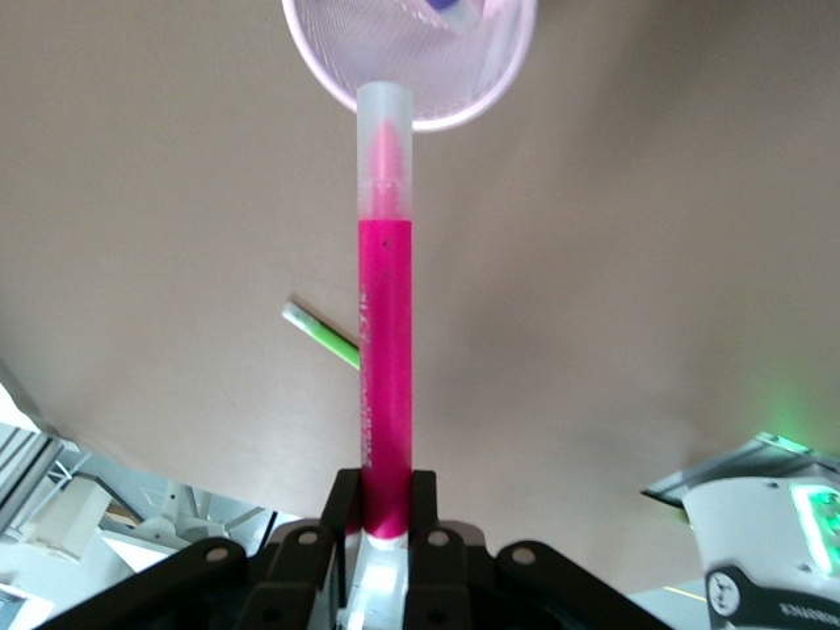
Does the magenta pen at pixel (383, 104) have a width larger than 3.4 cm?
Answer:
No
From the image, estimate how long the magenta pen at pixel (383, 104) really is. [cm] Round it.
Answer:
13 cm
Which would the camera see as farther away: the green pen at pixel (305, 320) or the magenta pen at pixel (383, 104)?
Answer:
The green pen
